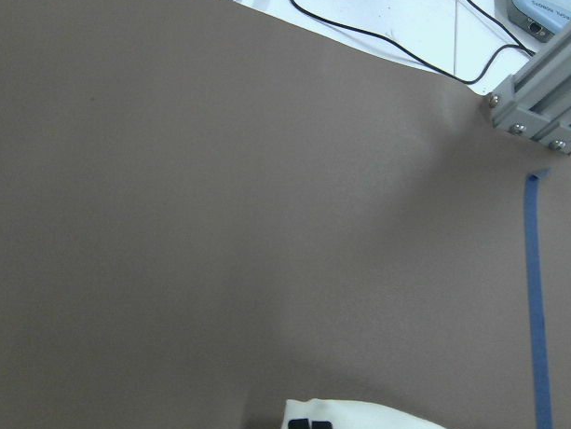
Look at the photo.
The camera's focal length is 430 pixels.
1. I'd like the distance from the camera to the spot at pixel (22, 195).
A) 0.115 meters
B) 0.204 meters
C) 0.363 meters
B) 0.204 meters
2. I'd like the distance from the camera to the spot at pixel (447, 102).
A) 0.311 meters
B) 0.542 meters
A) 0.311 meters
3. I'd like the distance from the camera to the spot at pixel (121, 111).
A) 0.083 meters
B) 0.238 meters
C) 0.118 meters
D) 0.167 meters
B) 0.238 meters
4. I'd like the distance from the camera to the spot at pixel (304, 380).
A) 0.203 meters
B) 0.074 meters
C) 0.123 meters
A) 0.203 meters
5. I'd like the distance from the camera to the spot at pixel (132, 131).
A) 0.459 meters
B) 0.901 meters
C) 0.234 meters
C) 0.234 meters
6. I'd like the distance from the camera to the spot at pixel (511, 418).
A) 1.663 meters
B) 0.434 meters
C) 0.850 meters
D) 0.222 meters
D) 0.222 meters
